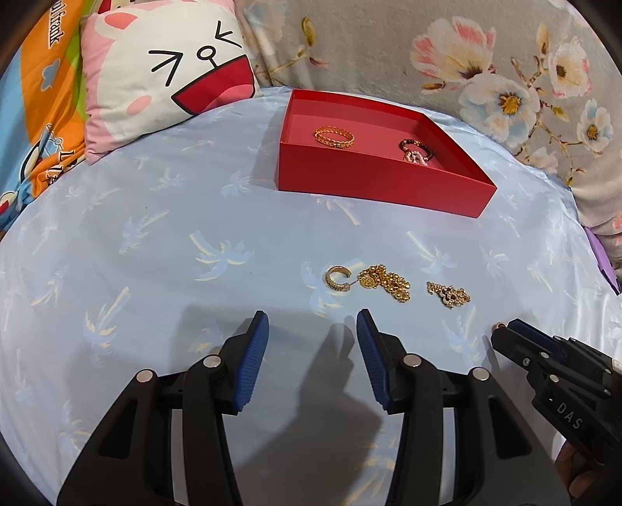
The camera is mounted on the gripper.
How far does the camera sit from the pale blue palm-print sheet at column 156, row 249 (cm)? Just the number. Answer: 15.2
How far does the camera sit from the surface at column 170, row 326 (cm)? Just the number. Answer: 11.8
How far does the camera sit from the surface at column 255, row 115 (cm)? Just the number. Answer: 34.7
How far does the camera sit from the surface at column 310, row 450 (cm)? Just the number. Answer: 8.6
How far does the camera sit from the surface at column 302, row 254 (cm)? Just the number. Answer: 16.8
How far does the camera sit from the surface at column 221, row 73 (cm)? Just the number. Answer: 31.5
